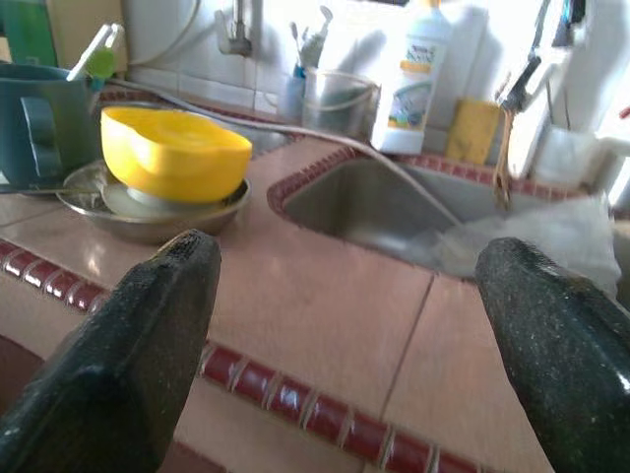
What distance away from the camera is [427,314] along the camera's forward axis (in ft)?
0.858

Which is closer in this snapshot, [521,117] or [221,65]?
[521,117]

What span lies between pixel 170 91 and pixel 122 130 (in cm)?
66.0

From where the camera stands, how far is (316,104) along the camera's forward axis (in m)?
0.608

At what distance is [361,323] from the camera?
0.804 feet

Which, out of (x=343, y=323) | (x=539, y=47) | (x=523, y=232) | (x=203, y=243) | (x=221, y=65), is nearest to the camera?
(x=203, y=243)

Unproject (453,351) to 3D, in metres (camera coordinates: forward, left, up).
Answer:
(0.233, -0.082, -0.071)

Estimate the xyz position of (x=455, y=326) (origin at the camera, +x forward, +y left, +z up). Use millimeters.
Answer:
(254, -91, -61)

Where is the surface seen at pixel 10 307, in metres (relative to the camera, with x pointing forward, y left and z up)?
(0.272, 0.211, -0.053)

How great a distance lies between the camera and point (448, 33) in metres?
0.543

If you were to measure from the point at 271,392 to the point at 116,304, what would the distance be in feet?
0.486

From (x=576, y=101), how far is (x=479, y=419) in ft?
1.848

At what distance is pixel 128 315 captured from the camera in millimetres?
62

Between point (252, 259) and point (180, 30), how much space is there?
0.697m

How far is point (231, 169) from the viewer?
290 mm

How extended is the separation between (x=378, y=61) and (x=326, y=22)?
0.387ft

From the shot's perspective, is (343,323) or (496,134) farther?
(496,134)

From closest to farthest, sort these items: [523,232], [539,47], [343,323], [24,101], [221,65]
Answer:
[343,323] → [24,101] → [539,47] → [523,232] → [221,65]

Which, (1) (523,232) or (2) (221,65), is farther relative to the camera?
(2) (221,65)

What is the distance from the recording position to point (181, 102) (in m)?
0.757

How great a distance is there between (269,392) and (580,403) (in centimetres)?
15.7

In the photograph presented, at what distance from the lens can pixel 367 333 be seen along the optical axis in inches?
9.36

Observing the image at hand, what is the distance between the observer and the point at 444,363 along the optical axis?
0.223 meters
